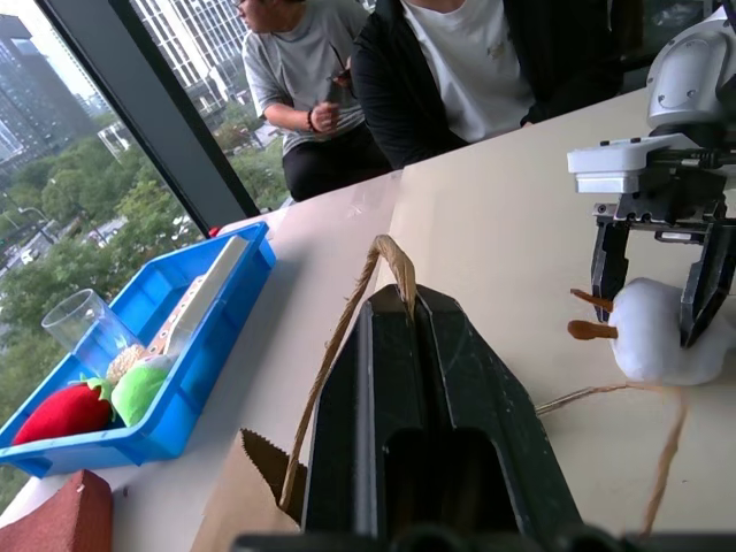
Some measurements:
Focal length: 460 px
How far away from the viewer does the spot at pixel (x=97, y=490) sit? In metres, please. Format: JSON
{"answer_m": 0.404}
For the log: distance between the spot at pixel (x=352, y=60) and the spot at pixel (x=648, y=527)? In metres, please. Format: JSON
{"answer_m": 0.893}
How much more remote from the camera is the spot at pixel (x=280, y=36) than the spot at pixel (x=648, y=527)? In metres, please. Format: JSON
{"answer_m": 0.992}
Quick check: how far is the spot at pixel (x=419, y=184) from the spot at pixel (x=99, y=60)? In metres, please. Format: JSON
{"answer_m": 0.875}
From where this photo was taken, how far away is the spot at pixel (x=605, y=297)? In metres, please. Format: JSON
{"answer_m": 0.304}
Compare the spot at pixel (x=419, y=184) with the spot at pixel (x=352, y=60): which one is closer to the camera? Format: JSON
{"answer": "spot at pixel (x=419, y=184)"}
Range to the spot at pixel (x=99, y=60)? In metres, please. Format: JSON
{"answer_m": 1.066}
